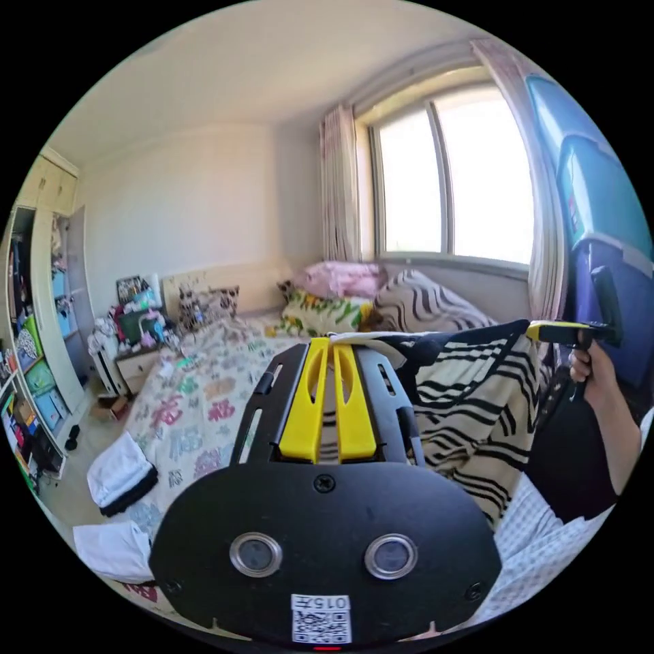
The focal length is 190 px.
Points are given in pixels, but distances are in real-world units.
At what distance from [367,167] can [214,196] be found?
5.928 ft

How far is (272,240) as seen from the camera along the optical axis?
7.312 ft

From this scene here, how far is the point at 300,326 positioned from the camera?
1682mm

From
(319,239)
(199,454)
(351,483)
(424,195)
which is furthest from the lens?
(319,239)

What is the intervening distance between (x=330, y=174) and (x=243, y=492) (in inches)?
101.87

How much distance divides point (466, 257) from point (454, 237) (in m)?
0.248

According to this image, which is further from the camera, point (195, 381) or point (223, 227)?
point (223, 227)

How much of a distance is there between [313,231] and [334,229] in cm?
45.9

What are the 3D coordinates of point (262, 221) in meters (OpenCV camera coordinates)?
(-0.864, -1.419, 2.082)

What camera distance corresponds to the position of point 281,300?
240.7 centimetres

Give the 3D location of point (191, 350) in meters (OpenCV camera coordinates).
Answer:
(-1.184, 0.138, 1.357)

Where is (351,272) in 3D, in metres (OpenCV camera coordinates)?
(0.180, -0.550, 1.639)

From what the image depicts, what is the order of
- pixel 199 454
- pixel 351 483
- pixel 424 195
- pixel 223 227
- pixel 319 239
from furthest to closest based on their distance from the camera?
pixel 319 239
pixel 223 227
pixel 424 195
pixel 199 454
pixel 351 483

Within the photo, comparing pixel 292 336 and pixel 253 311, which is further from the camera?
pixel 253 311

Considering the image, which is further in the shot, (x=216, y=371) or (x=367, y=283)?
(x=367, y=283)

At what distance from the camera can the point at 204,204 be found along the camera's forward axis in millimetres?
1646

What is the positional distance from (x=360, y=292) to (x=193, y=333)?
5.348 feet

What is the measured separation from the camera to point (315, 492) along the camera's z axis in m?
0.043

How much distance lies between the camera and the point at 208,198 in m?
1.640

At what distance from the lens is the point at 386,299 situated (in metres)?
1.262

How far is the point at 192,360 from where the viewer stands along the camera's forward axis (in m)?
1.257

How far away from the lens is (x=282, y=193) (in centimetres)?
204.6

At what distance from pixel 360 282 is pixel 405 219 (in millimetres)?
853
